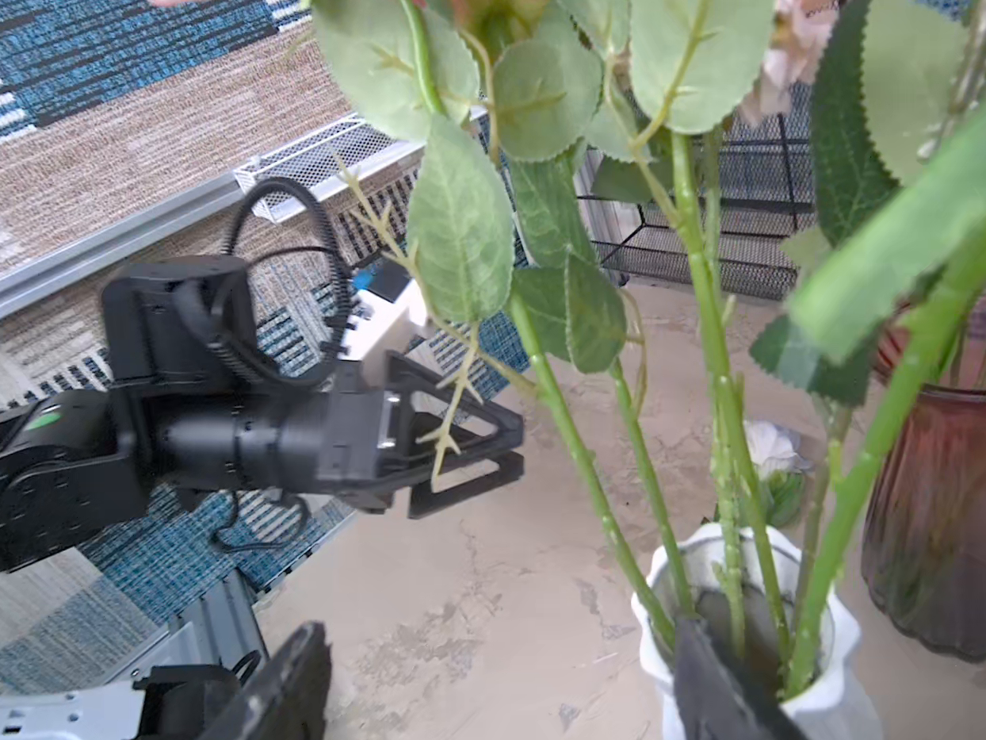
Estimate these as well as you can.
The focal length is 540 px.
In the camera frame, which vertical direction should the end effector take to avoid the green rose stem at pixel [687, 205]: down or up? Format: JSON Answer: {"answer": "down"}
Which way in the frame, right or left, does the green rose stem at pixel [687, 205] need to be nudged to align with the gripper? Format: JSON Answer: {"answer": "left"}
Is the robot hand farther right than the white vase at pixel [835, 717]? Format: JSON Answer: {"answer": false}
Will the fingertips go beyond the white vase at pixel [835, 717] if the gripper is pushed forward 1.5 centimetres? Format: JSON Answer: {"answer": false}
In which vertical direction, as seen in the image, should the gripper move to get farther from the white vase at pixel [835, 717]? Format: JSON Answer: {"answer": "up"}
